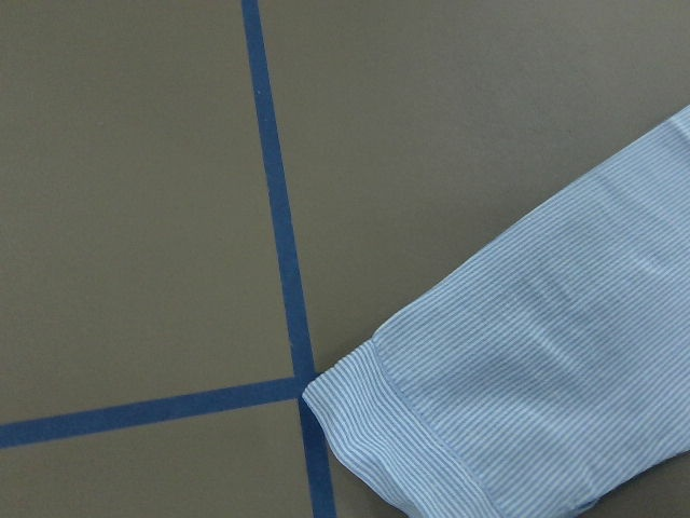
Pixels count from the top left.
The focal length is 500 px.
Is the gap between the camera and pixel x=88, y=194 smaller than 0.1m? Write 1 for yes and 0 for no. 0
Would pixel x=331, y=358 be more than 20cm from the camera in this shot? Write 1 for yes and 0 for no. 1
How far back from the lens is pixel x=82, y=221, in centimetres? 24.3
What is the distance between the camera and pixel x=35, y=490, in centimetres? 20.4
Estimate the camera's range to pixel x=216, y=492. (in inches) 8.4
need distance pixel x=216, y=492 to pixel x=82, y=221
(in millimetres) 142
